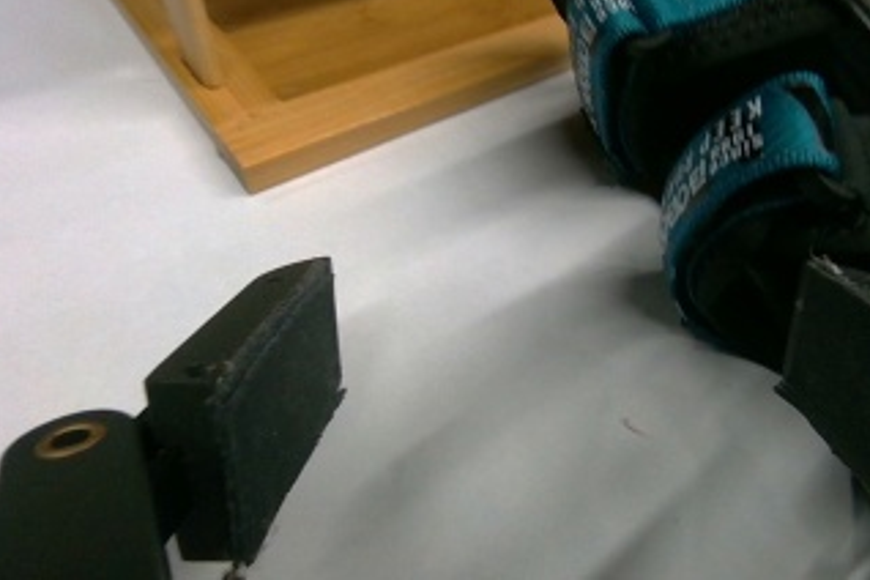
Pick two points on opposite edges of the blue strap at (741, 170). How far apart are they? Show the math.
Physical size ≈ 3.5 cm
Edges: (663, 232), (824, 106)
Size in pixels = √((824 - 663)² + (232 - 106)²) = 204 px
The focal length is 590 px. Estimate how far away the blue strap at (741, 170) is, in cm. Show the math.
Distance from the camera = focal length × physical size / size in pixels = 590 × 3.5 / 204 = 10.1 cm
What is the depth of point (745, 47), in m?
0.115
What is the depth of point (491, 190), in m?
0.166
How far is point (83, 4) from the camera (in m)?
0.197
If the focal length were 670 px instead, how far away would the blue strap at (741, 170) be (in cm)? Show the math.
Distance from the camera = focal length × physical size / size in pixels = 670 × 3.5 / 204 = 11.5 cm
